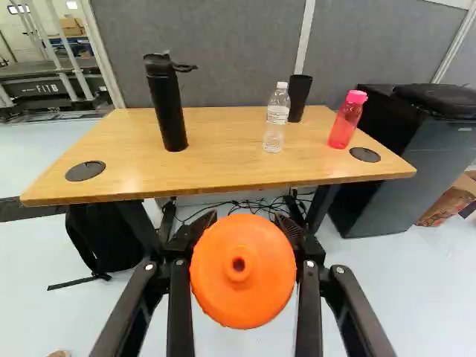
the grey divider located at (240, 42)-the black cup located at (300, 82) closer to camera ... black cup
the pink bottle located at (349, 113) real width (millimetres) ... 65
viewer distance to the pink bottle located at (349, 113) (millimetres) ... 540
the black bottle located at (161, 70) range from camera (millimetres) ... 425
